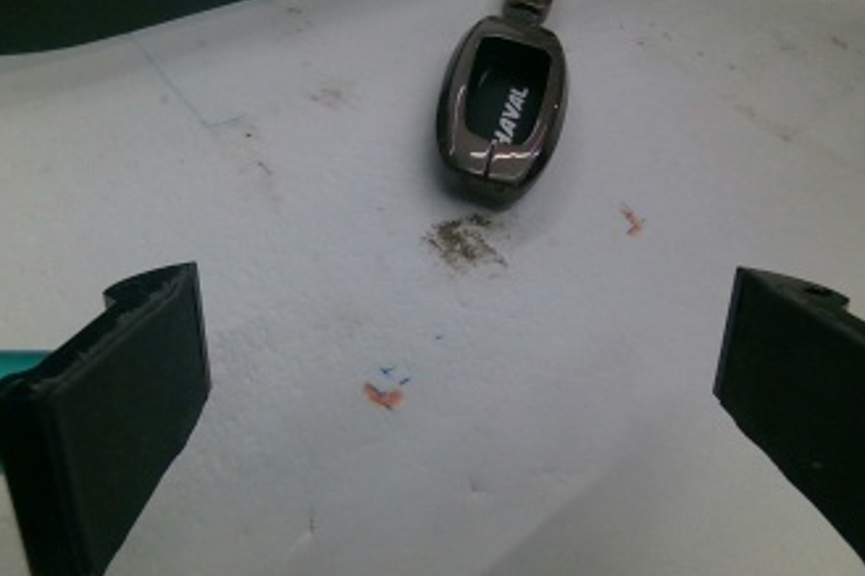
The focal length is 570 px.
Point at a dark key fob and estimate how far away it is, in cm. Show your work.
Location: (503, 96)
Endpoints: (447, 69), (564, 99)
Apparent size = sqrt((564 - 447)^2 + (99 - 69)^2) = 121 px
Actual size: about 4.0 cm
Distance = focal length * actual size / apparent size = 570 * 4.0 / 121 = 18.8 cm
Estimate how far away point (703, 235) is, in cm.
18.1
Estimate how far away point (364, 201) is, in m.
0.171
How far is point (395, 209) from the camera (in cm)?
17.1
